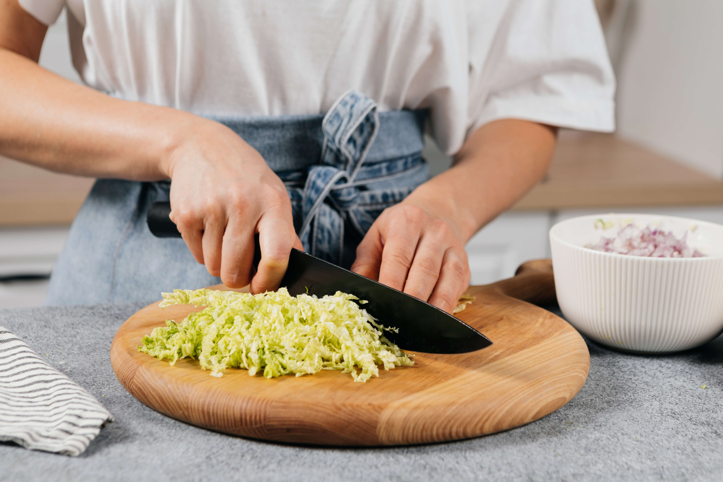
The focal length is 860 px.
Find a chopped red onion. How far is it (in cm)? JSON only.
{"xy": [645, 243], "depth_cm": 69.9}
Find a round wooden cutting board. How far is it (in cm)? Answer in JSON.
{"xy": [396, 394], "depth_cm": 60.0}
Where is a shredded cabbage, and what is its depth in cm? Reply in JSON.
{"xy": [275, 333], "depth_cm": 64.5}
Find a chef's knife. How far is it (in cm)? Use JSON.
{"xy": [377, 295], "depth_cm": 68.5}
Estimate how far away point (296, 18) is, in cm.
82.6
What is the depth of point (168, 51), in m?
0.82
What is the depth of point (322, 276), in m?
0.71
